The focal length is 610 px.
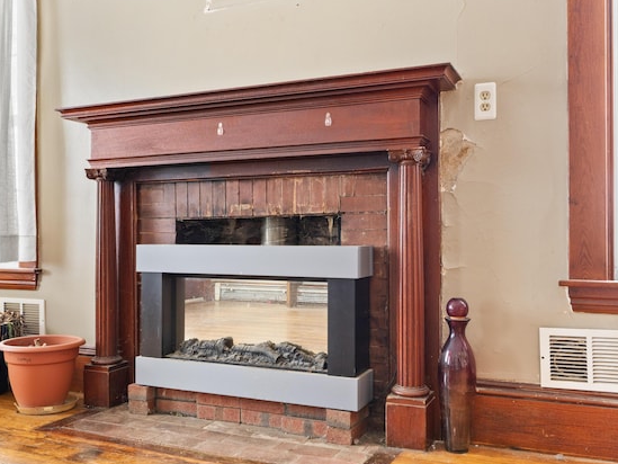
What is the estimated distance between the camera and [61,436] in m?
2.62

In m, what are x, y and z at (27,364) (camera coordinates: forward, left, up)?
(2.96, 1.38, -0.65)

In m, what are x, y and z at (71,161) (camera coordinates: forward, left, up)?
(3.45, 1.35, 0.40)

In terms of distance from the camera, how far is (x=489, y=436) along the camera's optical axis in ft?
8.14

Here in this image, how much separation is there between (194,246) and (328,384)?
2.93 ft

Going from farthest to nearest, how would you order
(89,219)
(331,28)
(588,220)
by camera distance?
(89,219)
(331,28)
(588,220)

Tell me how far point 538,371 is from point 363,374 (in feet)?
2.31

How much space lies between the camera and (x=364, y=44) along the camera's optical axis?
109 inches

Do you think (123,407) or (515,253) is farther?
(123,407)

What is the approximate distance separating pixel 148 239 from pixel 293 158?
3.16 ft

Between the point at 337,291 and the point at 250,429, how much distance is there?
753 millimetres

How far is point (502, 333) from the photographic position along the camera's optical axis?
2516 mm

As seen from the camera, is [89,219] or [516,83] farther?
[89,219]

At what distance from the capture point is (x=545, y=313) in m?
2.45

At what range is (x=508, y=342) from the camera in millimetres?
2506

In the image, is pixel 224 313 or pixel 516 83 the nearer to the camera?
pixel 516 83

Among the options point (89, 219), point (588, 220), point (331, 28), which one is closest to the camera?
point (588, 220)

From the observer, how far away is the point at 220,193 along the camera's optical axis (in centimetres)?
301

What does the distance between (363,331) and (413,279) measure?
0.34 meters

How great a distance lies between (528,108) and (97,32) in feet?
7.67

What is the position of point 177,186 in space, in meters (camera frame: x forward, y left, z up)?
(3.11, 0.67, 0.23)

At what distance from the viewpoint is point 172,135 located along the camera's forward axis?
115 inches

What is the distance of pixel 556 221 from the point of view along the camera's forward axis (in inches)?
95.8
